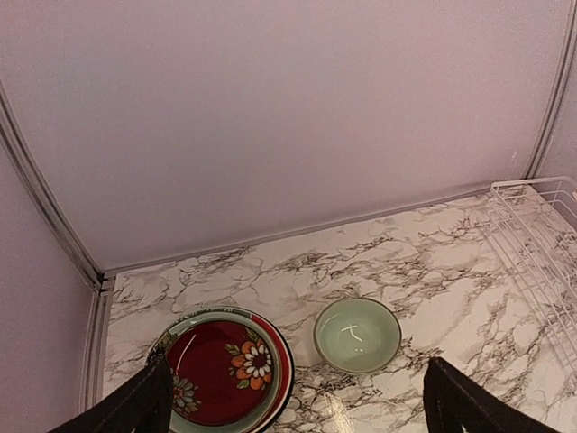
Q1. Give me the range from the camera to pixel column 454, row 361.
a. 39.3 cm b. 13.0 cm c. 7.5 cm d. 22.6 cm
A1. a.

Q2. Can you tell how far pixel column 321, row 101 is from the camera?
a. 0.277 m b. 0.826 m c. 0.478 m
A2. c.

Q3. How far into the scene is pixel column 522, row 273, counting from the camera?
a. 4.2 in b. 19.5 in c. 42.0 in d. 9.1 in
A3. b.

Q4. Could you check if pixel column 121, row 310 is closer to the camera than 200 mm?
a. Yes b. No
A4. b.

